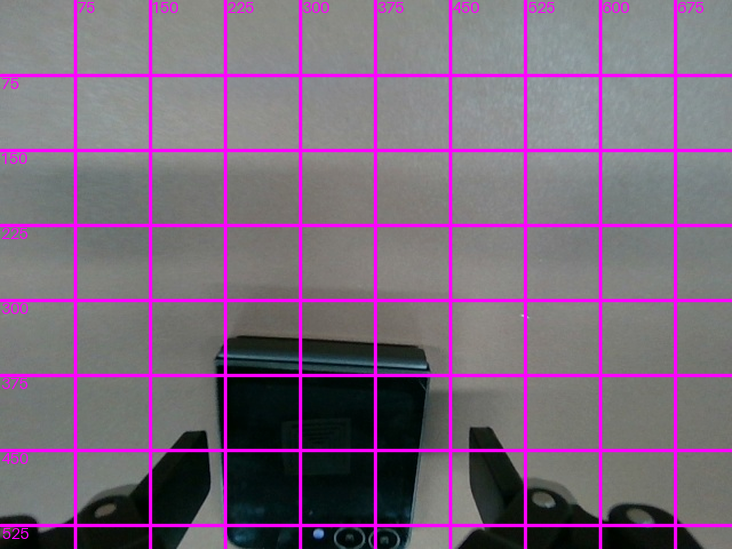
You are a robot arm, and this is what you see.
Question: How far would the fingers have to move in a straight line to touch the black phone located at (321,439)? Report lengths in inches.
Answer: 0.6 in

